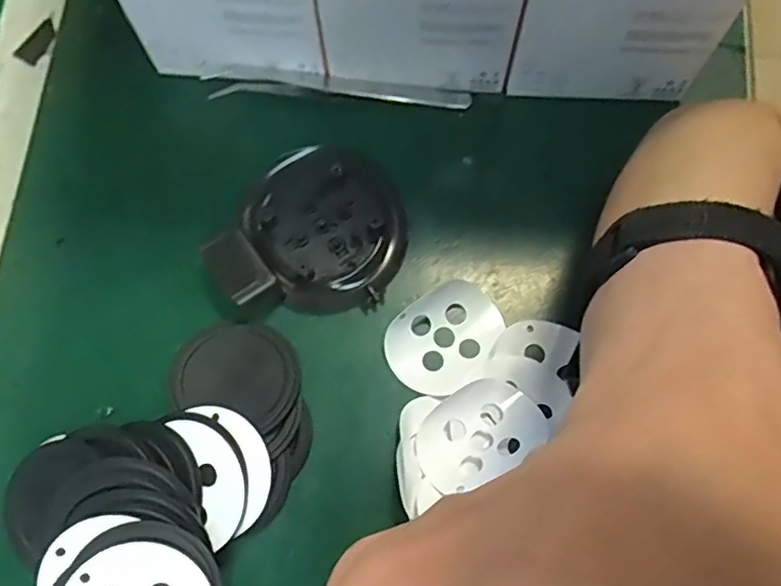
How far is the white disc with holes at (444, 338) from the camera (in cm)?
30.4
